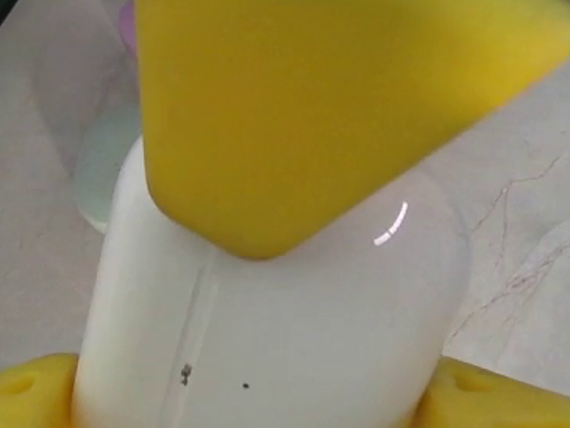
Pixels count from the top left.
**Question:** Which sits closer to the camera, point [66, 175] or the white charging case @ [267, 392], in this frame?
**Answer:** The white charging case @ [267, 392].

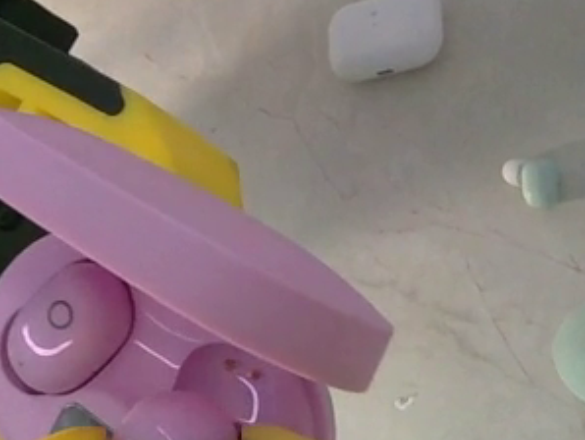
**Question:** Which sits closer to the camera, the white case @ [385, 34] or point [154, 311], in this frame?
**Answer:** Point [154, 311].

